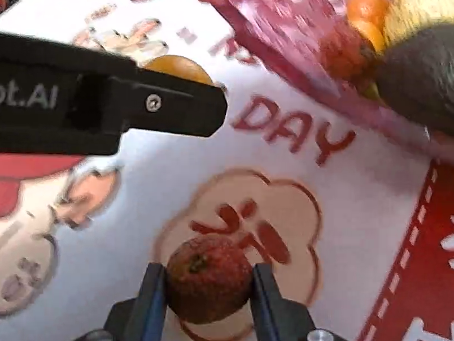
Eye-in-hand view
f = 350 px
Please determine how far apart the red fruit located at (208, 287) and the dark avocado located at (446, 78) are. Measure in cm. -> roughly 11.7 cm
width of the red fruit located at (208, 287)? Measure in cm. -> roughly 2.7 cm
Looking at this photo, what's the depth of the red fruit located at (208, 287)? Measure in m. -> roughly 0.103 m
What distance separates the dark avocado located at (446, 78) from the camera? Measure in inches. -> roughly 4.1 in
